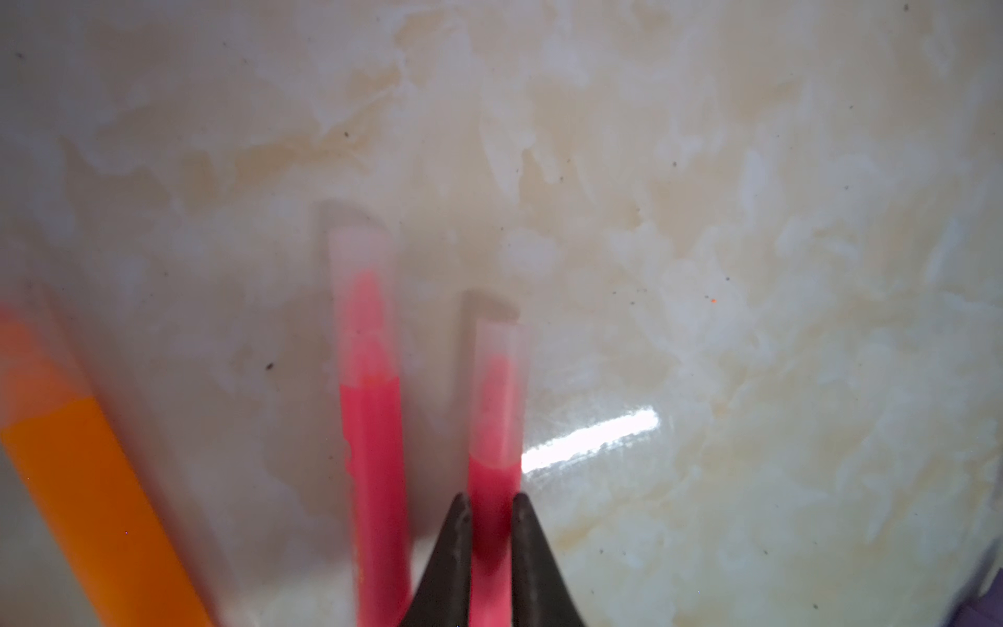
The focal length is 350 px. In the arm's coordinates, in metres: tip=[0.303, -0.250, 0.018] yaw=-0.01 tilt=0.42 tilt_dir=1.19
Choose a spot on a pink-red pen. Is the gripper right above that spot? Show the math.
Pink-red pen: pixel (491, 477)
Where the gripper would land: (480, 497)
Error right in the image ~ 0.003 m
Error up in the image ~ 0.004 m
Image right, in the arm's axes = (cos(yaw), sin(yaw)) = (cos(-0.01), sin(-0.01)) = (1.000, -0.010)
Image up, in the arm's axes = (-sin(yaw), cos(yaw)) = (0.010, 1.000)
Move = error right * image right + error up * image up = 0.003 * (1.000, -0.010) + 0.004 * (0.010, 1.000) = (0.003, 0.004) m
Goal = tip + move = (0.303, -0.250) + (0.003, 0.004) = (0.306, -0.246) m
Distance to move = sqrt(0.003**2 + 0.004**2) = 0.005 m
Lined up (within 0.02 m)? 0.005 < 0.02, so yes
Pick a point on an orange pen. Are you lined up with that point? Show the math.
Orange pen: pixel (92, 516)
Where the gripper would land: (480, 497)
Error right in the image ~ -0.092 m
Error up in the image ~ 0.007 m (measured parallel to the ground, though from here the point appears below the landing spot)
Image right, in the arm's axes = (cos(yaw), sin(yaw)) = (cos(-0.01), sin(-0.01)) = (1.000, -0.010)
Image up, in the arm's axes = (-sin(yaw), cos(yaw)) = (0.010, 1.000)
Move = error right * image right + error up * image up = -0.092 * (1.000, -0.010) + 0.007 * (0.010, 1.000) = (-0.092, 0.008) m
Goal = tip + move = (0.303, -0.250) + (-0.092, 0.008) = (0.211, -0.242) m
Distance to move = sqrt((-0.092)**2 + 0.008**2) = 0.092 m
Lined up (within 0.02 m)? 0.092 >= 0.02, so no
